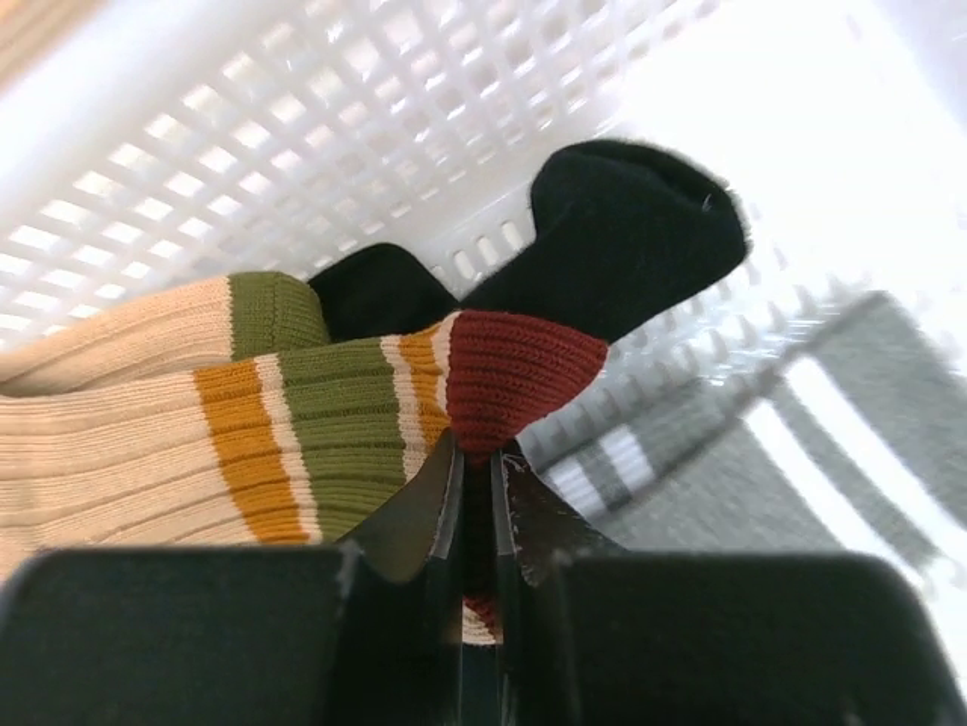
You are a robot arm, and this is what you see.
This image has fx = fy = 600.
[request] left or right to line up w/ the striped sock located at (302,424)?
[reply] left
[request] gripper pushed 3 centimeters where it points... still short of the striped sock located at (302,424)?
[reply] nope
